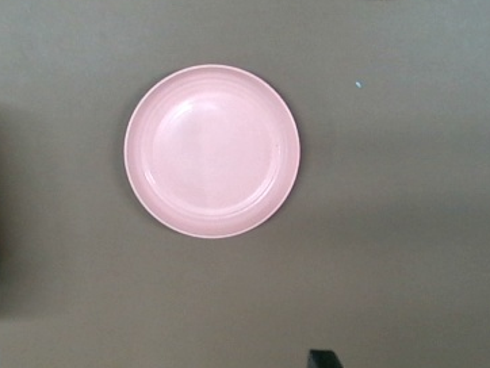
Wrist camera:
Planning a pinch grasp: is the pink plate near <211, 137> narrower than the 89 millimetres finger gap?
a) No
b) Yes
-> a
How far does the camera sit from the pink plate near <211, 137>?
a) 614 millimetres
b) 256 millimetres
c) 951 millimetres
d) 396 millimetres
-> a
